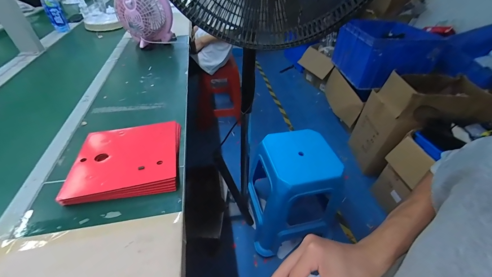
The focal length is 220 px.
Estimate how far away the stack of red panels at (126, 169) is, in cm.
52.2
